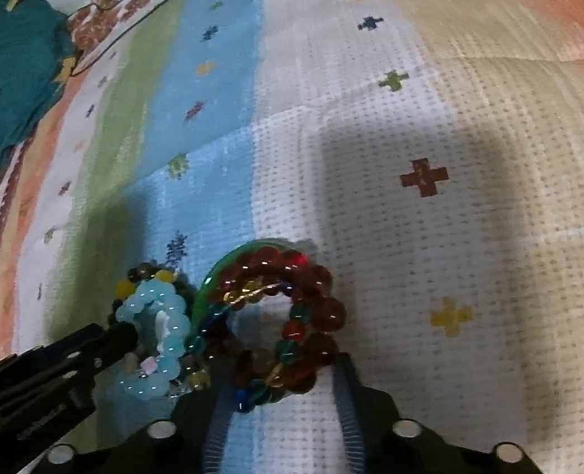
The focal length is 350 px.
Along the camera's viewing axis, the point at 376,375 is 12 cm out.
Depth-wise, of the point at 303,379 and the point at 253,190, the nearer is the point at 303,379.
Relative to the camera, the point at 394,113 sits at a depth of 15 cm.
The vector from the point at 253,190 to the point at 542,159 has a length of 14 cm.
The point at 394,113 and the point at 361,363 sit about 11 cm from each other.
The point at 169,238 has a depth from the camera of 20 cm.
The distance from the camera to the point at 361,363 is 12 cm.
